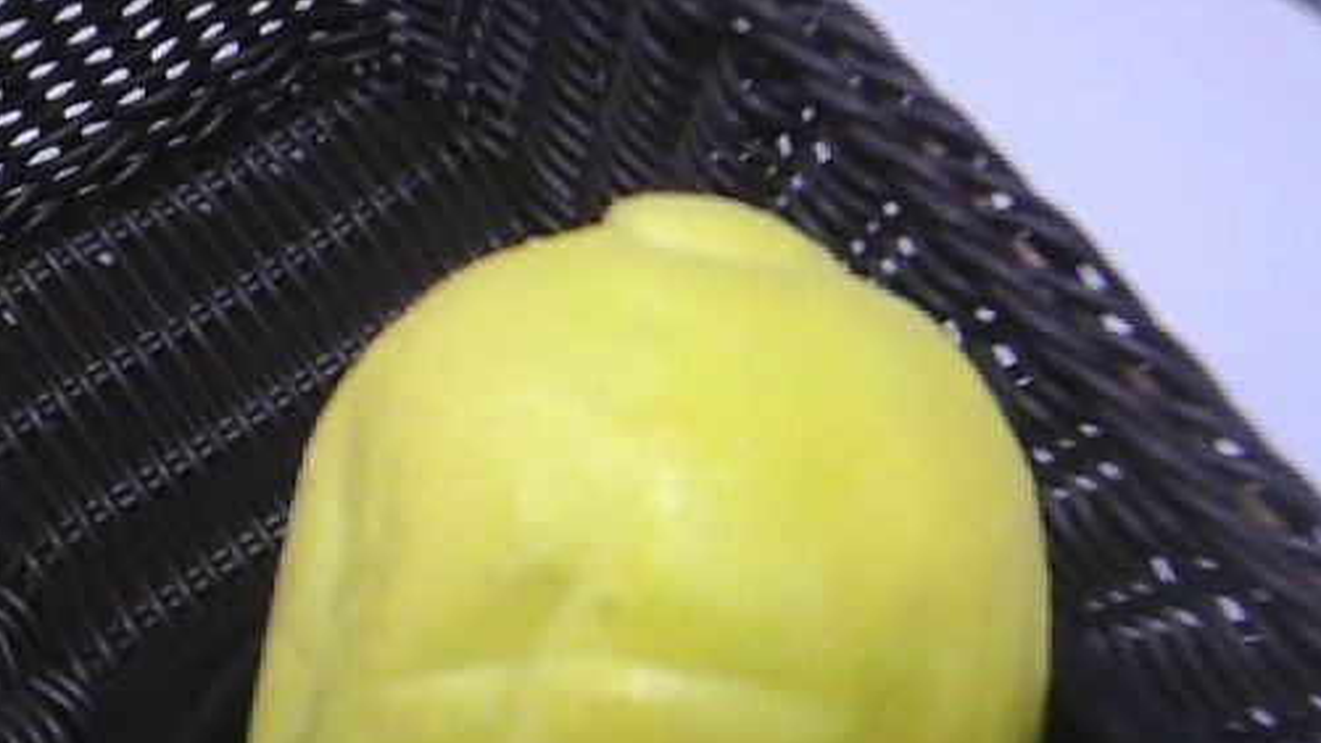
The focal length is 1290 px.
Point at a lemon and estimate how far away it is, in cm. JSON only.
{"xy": [644, 739], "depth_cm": 7.4}
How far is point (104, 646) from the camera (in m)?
0.226
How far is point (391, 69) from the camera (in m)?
0.248
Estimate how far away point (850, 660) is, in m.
0.079
